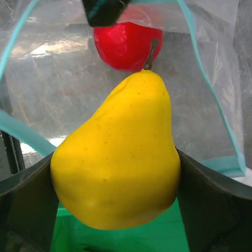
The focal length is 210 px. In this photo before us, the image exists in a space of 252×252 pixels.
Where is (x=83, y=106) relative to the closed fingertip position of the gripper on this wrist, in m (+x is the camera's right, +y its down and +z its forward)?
(-0.052, -0.047, 0.131)

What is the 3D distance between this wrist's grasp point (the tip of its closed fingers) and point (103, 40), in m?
0.12

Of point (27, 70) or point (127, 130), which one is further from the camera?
point (27, 70)

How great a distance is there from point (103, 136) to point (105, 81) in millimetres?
182

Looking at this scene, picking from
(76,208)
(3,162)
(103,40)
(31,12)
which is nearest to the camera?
(76,208)

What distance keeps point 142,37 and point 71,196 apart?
16.5cm

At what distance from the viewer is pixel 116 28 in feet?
0.65

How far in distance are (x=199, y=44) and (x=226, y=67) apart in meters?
0.05

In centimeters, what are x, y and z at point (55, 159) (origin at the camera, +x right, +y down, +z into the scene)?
(-3.8, 1.8, 10.9)

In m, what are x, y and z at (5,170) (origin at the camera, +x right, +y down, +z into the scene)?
(-0.175, 0.064, 0.291)

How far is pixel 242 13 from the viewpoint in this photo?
266mm

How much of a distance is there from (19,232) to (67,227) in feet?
0.86

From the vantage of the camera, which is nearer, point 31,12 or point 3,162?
point 31,12

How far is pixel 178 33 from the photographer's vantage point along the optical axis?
10.49 inches

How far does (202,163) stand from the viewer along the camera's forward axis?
302mm

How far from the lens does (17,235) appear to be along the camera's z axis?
7.8 centimetres

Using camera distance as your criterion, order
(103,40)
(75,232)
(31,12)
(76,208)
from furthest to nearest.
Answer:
1. (75,232)
2. (31,12)
3. (103,40)
4. (76,208)

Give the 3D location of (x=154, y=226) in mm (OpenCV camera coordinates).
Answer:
(44, 156, 317)

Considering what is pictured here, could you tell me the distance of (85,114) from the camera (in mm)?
282

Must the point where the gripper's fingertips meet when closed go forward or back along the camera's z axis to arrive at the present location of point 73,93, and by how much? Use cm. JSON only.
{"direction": "forward", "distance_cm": 12.7}

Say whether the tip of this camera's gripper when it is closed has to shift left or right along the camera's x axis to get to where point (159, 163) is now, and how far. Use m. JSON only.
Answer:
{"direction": "right", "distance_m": 0.023}

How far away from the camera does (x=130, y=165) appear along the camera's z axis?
102 millimetres

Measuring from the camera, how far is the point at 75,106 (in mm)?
279

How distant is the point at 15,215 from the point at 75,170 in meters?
0.03

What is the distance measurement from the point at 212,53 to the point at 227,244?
0.25m

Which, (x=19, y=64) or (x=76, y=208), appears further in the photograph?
(x=19, y=64)

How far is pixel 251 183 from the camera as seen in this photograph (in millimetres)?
294
